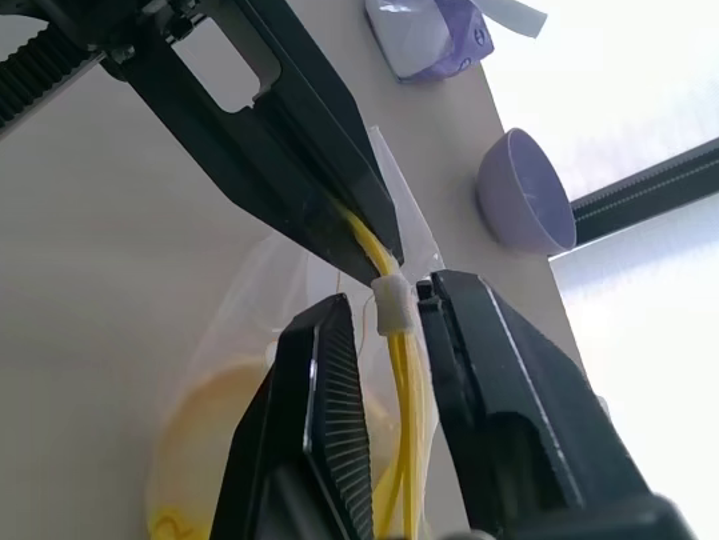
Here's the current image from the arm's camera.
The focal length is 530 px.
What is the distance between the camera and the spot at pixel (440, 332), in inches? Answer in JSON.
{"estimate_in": 3.0}

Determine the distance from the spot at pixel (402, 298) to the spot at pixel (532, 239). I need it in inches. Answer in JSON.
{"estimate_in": 16.2}

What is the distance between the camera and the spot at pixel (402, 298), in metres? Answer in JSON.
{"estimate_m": 0.103}

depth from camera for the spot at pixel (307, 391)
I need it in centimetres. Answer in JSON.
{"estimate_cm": 7.4}

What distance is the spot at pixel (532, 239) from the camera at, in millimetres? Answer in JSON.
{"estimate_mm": 484}

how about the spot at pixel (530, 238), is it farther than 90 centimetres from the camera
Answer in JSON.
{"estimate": false}

